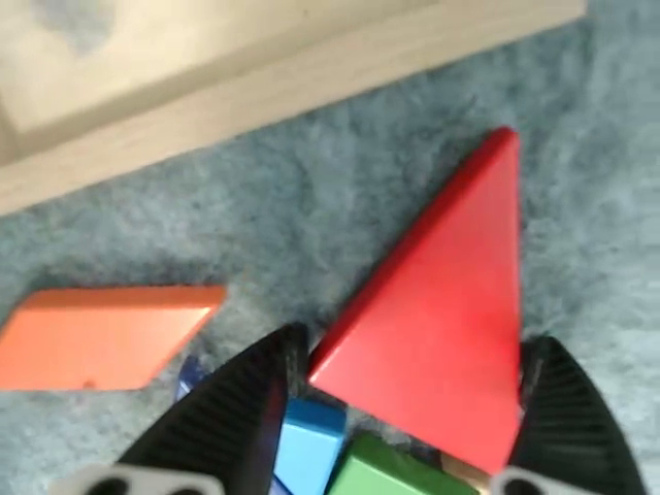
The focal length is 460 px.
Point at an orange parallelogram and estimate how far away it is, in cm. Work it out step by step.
Location: (104, 336)
Edges: (112, 287), (114, 389)
Size in pixels = sqrt((114 - 112)**2 + (389 - 287)**2) = 102 px
Actual size ~ 2.6 cm
Distance from the camera = focal length * actual size / size in pixels = 460 * 2.6 / 102 = 11.7 cm
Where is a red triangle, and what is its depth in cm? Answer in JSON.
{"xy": [443, 299], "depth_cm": 9.8}
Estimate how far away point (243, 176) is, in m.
0.100
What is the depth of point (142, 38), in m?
0.087
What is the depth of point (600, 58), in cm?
8.6
